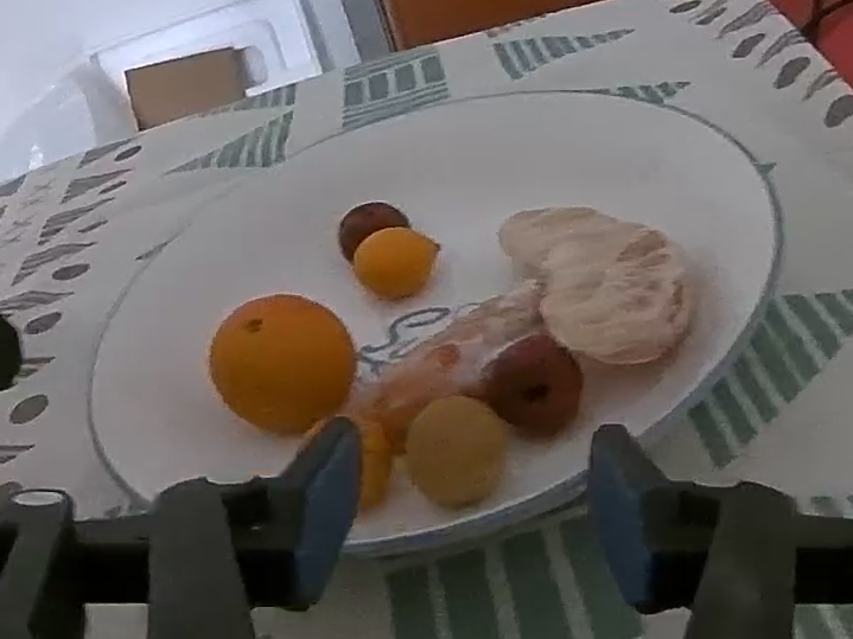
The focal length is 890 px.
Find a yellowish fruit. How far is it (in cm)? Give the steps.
Pixel: (395, 261)
Edges: (358, 247), (430, 278)
Span in the image = sqrt((430 - 358)**2 + (278 - 247)**2) = 78 px
Real span ~ 2.6 cm
Distance = focal length * real span / span in the image = 890 * 2.6 / 78 = 29.7 cm
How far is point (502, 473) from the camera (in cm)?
21.3
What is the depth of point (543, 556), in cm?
20.3
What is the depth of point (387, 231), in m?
0.298
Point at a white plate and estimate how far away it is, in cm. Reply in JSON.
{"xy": [460, 165], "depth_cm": 32.6}
